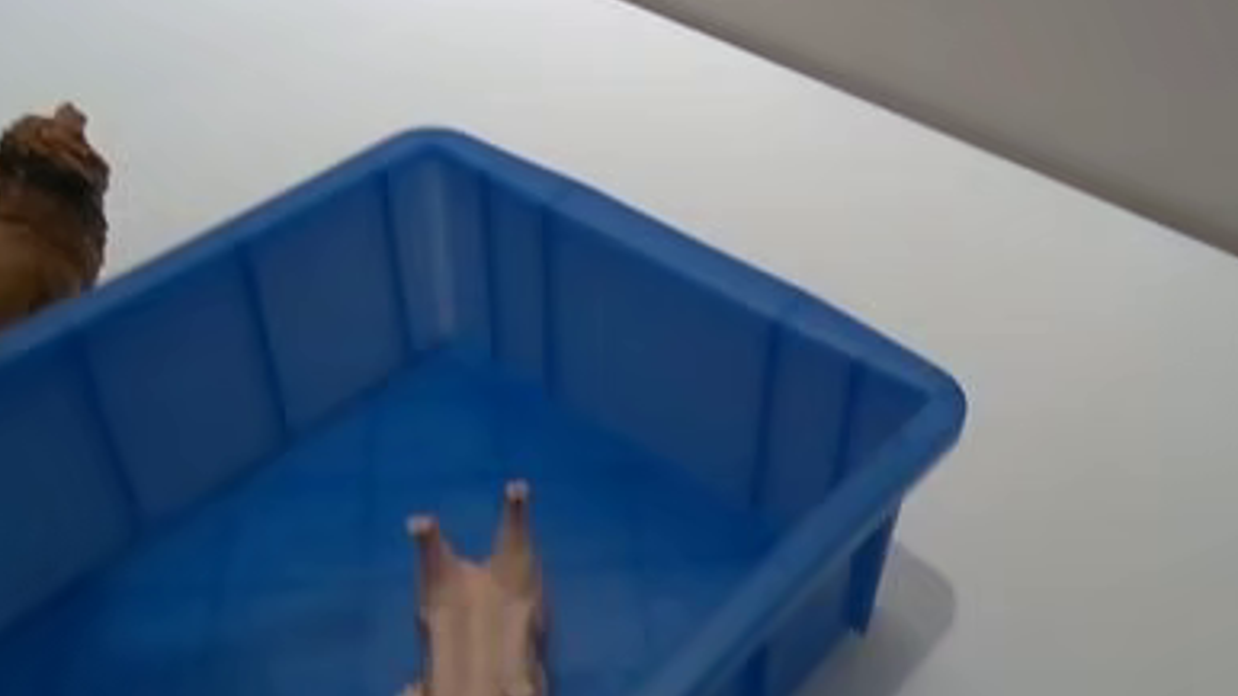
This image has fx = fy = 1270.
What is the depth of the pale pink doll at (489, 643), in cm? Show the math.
Real size ≈ 2.7 cm
Edge pixels: (422, 646), (544, 642)
Size in the image = √((544 - 422)² + (646 - 642)²) = 122 px
Distance from the camera = focal length · real size / size in the image = 1270 · 2.7 / 122 = 28.1 cm
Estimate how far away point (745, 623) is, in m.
0.245
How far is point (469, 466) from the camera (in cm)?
35.6
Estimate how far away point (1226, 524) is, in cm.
37.5
